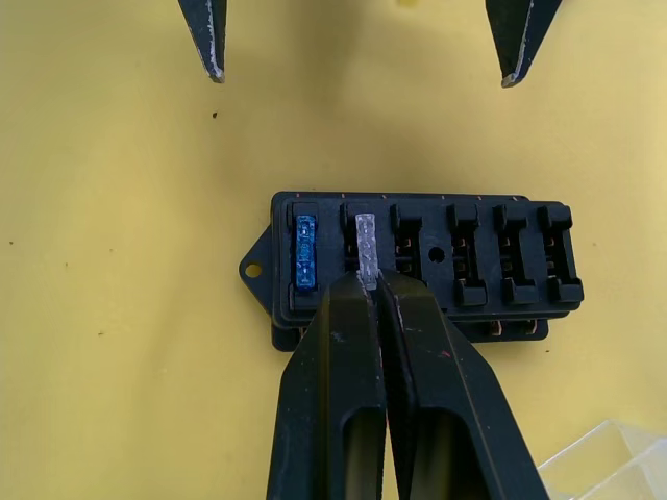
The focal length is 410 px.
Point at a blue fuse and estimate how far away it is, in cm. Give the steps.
Position in the image: (304, 253)
Edges: (305, 215), (305, 291)
Apparent span = 291 − 215 = 76 px
Real span ≈ 2.1 cm
Depth = focal length × real span ÷ apparent span = 410 × 2.1 ÷ 76 = 11.3 cm
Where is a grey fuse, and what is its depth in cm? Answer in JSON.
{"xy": [366, 248], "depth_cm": 11.1}
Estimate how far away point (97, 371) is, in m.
0.122
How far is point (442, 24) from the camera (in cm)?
16.8
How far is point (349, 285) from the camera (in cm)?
9.1
